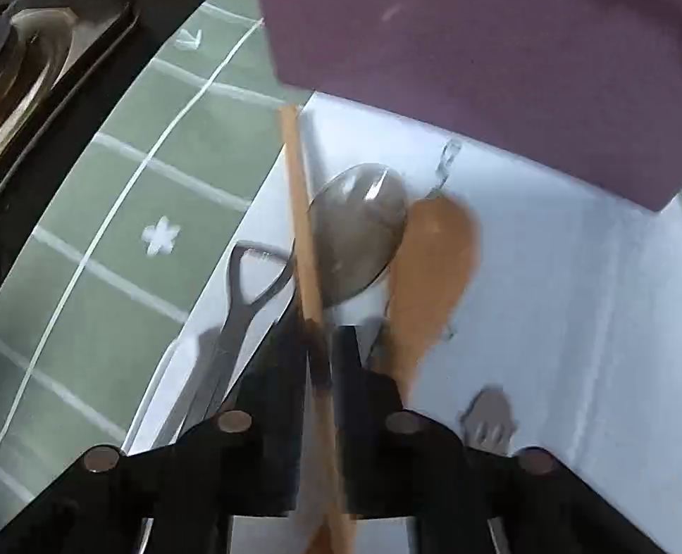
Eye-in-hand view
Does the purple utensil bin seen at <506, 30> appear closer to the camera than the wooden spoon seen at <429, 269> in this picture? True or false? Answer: True.
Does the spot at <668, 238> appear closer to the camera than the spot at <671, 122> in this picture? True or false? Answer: False.
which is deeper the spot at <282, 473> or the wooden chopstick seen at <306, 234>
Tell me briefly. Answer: The wooden chopstick seen at <306, 234> is deeper.
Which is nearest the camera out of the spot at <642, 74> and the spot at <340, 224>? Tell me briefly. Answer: The spot at <642, 74>, it seems.
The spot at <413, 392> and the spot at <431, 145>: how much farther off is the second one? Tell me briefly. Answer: 32 mm more distance.
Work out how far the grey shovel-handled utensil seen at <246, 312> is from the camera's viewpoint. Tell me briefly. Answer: It's about 143 mm away.
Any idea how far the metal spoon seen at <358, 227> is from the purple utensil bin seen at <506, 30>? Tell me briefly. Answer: Estimated: 84 mm.
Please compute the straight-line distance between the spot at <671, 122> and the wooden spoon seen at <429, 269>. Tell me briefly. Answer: Looks like 100 mm.
